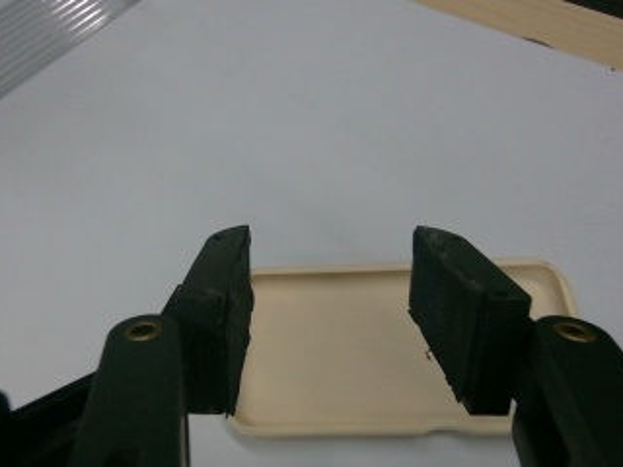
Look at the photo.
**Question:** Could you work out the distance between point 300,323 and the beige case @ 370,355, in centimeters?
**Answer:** 3.8 centimeters

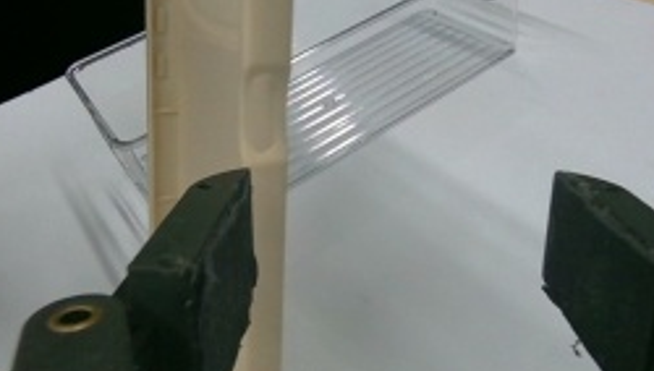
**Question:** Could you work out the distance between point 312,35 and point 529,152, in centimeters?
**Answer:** 20.7 centimeters

